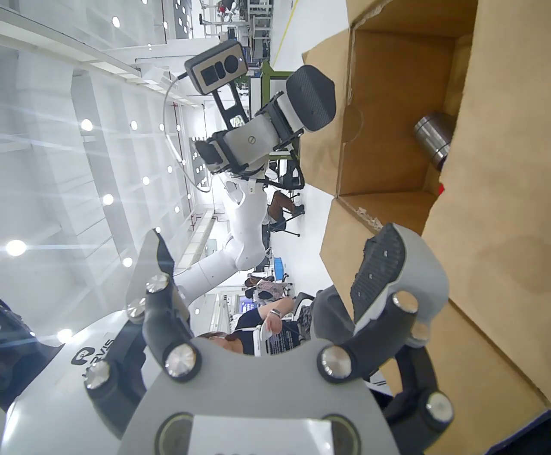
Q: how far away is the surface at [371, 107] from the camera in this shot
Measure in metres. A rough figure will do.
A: 0.3 metres
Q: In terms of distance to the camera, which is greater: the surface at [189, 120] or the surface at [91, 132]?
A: the surface at [189, 120]
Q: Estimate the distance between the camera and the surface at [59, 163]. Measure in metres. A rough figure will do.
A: 3.6 metres
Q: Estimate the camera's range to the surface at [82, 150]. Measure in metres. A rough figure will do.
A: 4.0 metres
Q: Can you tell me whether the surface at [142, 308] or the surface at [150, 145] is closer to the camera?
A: the surface at [142, 308]
